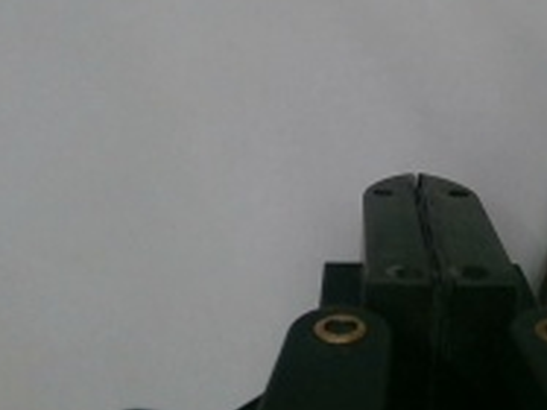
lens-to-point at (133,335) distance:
13 cm
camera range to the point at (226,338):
13 cm
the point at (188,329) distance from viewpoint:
13 cm
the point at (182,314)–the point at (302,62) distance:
6 cm
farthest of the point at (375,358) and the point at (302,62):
The point at (302,62)
